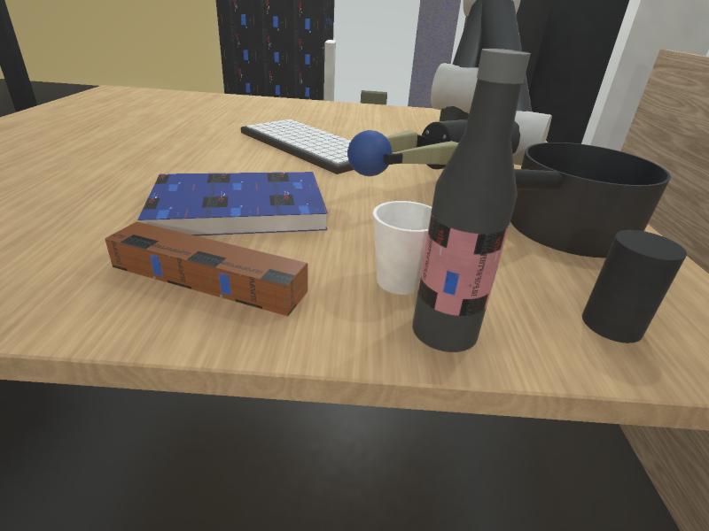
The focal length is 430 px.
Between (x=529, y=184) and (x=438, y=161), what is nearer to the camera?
(x=529, y=184)

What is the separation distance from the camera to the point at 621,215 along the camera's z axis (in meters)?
0.502

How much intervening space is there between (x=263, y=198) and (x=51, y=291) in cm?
25.5

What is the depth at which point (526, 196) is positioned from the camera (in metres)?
0.559

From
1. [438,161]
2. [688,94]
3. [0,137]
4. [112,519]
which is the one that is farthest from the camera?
[688,94]

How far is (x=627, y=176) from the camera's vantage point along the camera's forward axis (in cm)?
60.0

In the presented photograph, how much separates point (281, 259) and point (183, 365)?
131mm

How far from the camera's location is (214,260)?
0.409 m

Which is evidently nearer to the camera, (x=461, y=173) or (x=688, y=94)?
(x=461, y=173)

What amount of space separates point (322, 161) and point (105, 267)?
1.315 feet

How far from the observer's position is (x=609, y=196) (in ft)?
1.608

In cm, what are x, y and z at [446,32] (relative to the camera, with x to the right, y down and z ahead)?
(40.5, -103.0, 190.6)

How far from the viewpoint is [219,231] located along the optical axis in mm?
525

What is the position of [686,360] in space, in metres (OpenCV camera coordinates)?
(0.293, 0.084, 0.381)

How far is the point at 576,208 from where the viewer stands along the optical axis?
510 millimetres

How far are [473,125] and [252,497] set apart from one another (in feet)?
3.193

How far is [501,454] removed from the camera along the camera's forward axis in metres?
1.108

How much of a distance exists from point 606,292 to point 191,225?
1.457ft

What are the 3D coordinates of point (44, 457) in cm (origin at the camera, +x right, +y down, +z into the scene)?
(-73.6, 45.8, 102.6)

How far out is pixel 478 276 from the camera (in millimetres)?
332

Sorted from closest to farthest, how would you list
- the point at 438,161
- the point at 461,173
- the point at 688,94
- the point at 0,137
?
the point at 461,173, the point at 438,161, the point at 0,137, the point at 688,94

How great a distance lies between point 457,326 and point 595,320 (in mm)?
148

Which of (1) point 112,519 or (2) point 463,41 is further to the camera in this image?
(1) point 112,519
